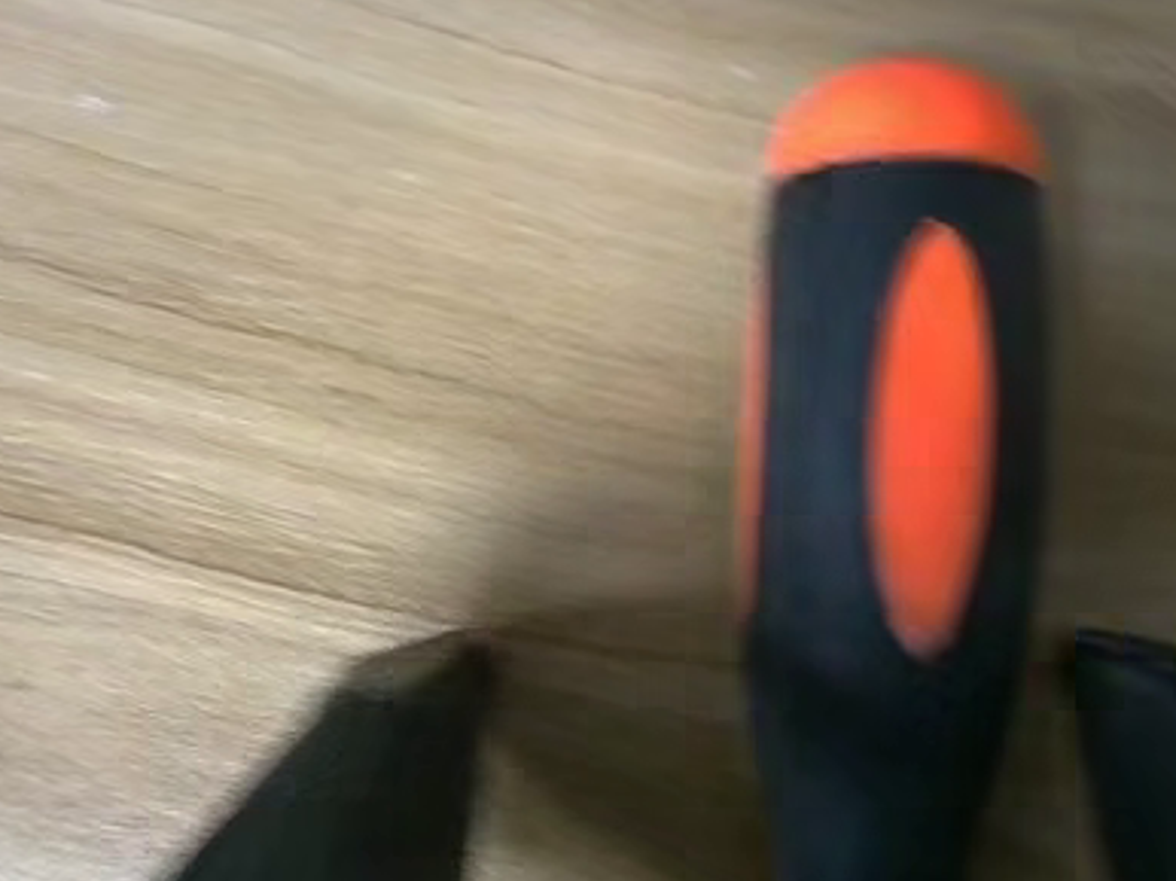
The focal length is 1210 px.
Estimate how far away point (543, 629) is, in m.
0.109
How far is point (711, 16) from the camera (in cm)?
11.1
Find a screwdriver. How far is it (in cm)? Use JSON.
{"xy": [891, 397], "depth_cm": 8.9}
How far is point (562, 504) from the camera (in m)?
0.109
